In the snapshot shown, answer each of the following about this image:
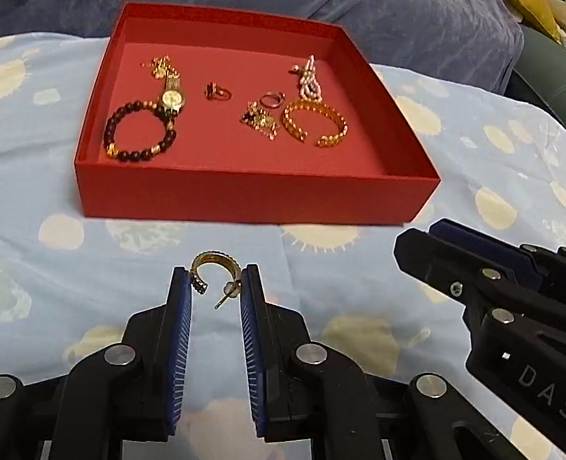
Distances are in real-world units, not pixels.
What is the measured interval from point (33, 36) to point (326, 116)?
1.042 feet

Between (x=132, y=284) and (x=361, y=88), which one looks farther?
(x=361, y=88)

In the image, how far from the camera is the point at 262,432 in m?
0.072

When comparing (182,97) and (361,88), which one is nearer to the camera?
(182,97)

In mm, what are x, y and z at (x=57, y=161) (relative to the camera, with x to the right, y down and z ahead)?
(-157, -46, 238)

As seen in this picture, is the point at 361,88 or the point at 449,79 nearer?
the point at 361,88

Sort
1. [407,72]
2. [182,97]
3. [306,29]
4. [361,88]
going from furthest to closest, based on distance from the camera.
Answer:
[407,72]
[306,29]
[361,88]
[182,97]

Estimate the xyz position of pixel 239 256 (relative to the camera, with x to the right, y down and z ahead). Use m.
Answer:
(-0.026, 0.017, 0.240)

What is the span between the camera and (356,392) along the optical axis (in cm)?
7.2

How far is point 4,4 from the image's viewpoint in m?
0.548

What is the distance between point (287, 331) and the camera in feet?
0.307

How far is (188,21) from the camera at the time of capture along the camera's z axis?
350mm

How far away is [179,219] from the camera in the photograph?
0.240 metres

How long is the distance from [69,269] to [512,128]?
1.856ft

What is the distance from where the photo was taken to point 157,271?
0.217 m

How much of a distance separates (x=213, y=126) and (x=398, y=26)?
0.771m

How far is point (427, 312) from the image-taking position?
25.7 centimetres

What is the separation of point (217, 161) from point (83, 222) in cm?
11.0

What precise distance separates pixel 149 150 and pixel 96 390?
0.739ft

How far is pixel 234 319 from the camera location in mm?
213

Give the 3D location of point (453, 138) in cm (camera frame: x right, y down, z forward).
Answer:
(19.9, -9.8, 41.1)

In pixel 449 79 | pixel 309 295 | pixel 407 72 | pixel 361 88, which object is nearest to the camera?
pixel 309 295

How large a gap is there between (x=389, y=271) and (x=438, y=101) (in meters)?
0.298
